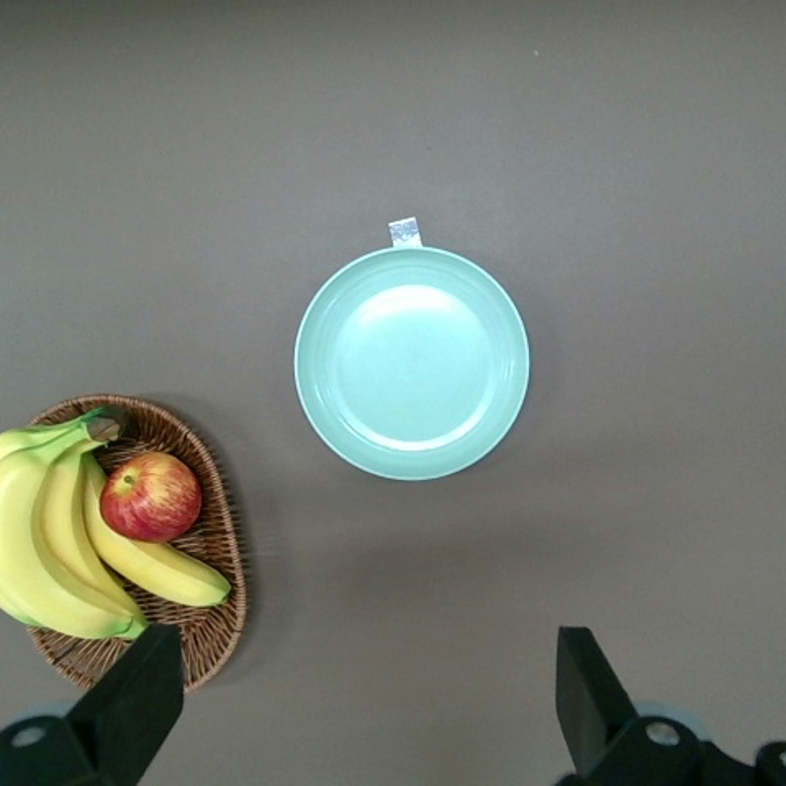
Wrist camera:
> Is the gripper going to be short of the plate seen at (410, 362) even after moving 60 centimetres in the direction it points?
No
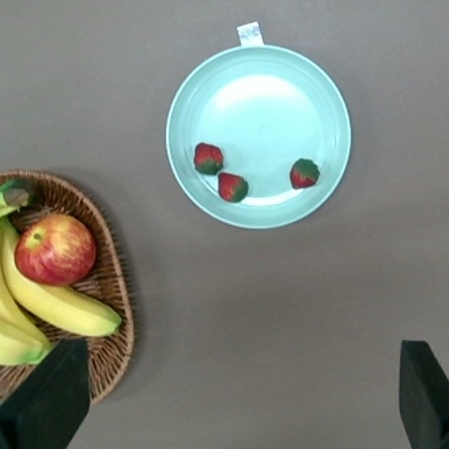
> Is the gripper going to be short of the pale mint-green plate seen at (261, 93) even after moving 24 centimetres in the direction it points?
Yes
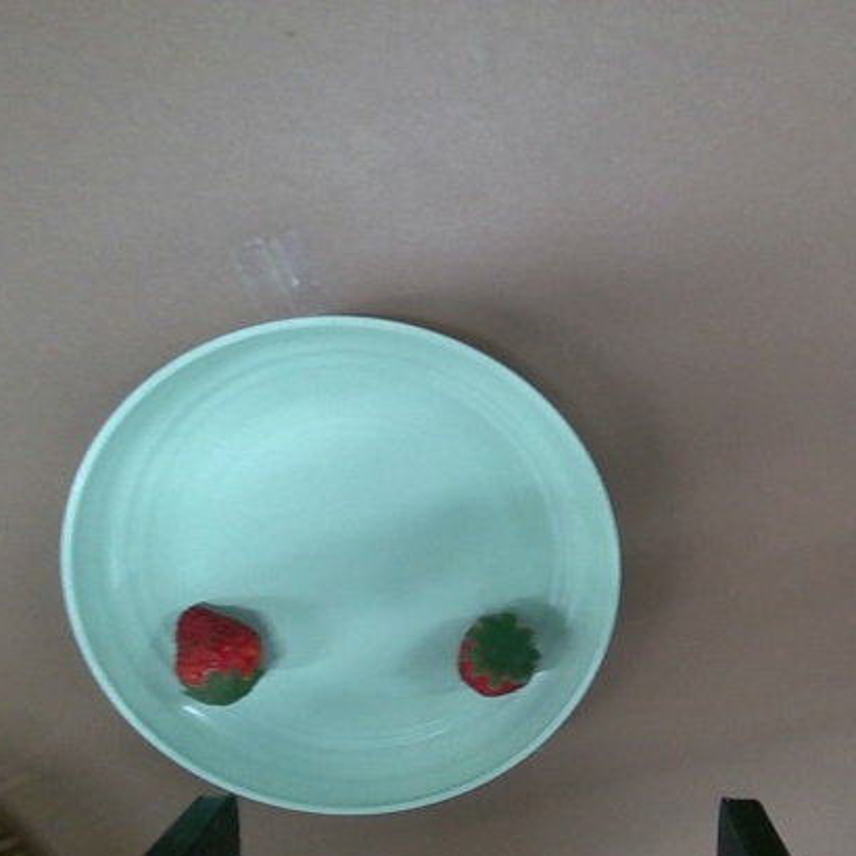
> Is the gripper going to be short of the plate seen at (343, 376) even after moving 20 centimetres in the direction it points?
No
